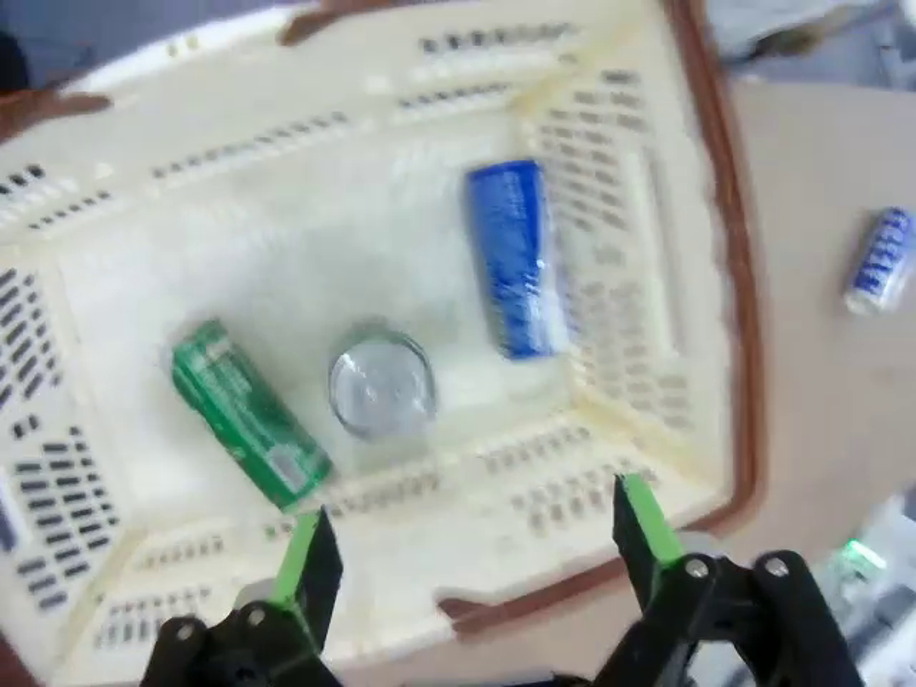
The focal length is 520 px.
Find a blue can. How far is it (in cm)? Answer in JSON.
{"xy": [510, 218], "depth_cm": 32.0}
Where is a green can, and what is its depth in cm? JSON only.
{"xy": [215, 375], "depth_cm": 30.2}
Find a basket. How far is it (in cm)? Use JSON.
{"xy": [265, 186], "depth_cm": 33.0}
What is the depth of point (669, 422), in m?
0.273
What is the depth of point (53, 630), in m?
0.192
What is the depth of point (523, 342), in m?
0.339
